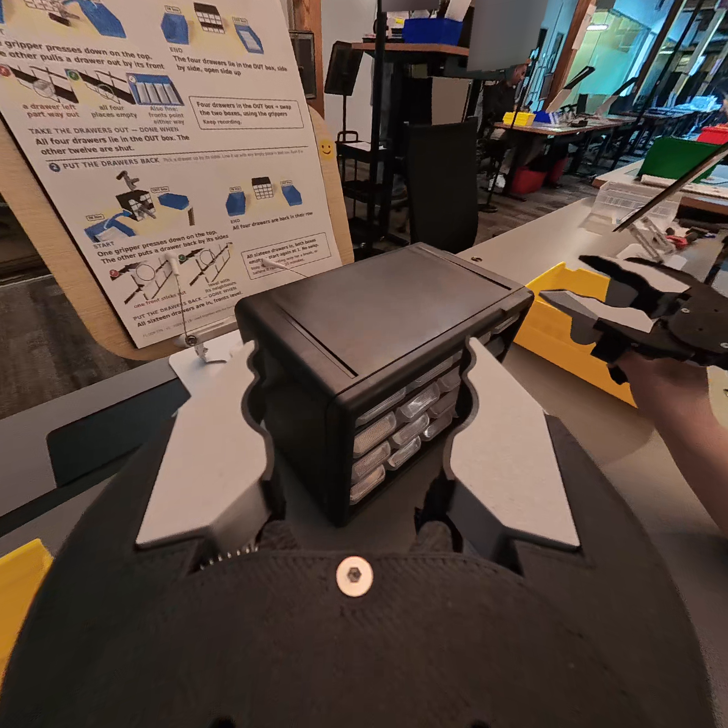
Input: camera to pixel column 536, row 264 longer than camera to pixel column 359, row 573?
Output: Yes.
Input: Find the distance between pixel column 681, row 59 and the camera. Give it in cm.
Output: 464.9 centimeters.
Input: Depth estimate for pixel column 523, row 272, please. Give it in cm.
Output: 90.4 centimeters.
Input: Could you tell me how far apart pixel column 206, row 368 and pixel column 523, row 272 really are? Give it in cm.
Output: 88.0 centimeters.
Input: In terms of distance to the camera, which is greater: pixel column 306, row 409 or pixel column 621, row 381?
Output: Pixel column 621, row 381.
